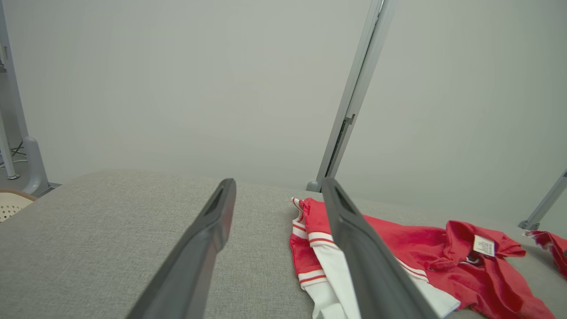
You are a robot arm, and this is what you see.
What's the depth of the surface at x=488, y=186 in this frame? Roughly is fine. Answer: 863 mm.
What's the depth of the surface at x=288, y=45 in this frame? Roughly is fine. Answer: 607 mm.
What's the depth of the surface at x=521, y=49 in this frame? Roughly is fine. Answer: 650 mm.
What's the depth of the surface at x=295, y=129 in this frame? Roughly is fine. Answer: 711 mm.
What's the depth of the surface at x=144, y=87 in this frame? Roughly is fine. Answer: 618 mm.
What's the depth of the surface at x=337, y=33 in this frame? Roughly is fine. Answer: 605 mm.
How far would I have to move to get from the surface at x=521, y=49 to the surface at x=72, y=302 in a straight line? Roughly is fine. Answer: 1182 mm.
